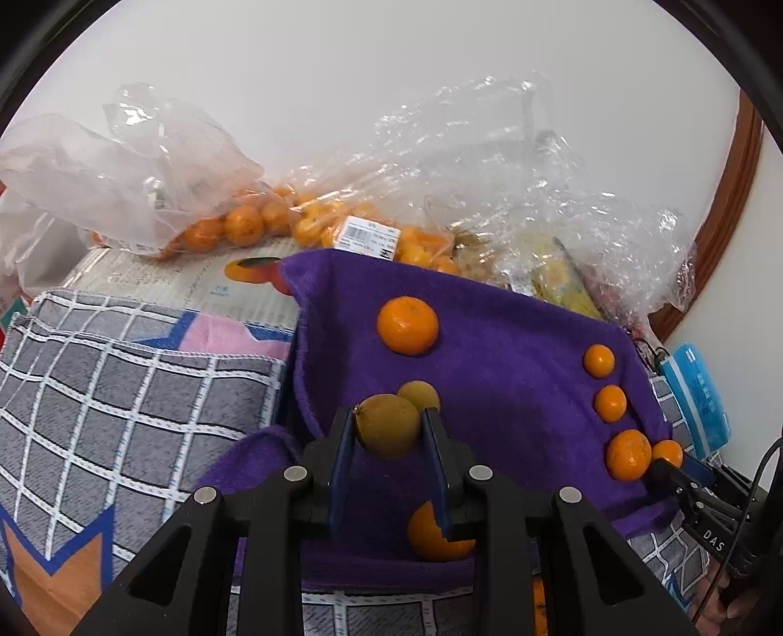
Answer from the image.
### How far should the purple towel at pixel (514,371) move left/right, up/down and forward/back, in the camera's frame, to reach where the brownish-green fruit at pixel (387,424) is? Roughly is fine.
101 millimeters to the left, 6 millimeters down and 116 millimeters back

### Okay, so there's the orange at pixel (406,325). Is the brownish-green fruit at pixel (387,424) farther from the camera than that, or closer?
Closer

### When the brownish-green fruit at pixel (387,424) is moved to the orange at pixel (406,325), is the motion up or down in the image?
Up

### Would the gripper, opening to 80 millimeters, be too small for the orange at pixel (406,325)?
No

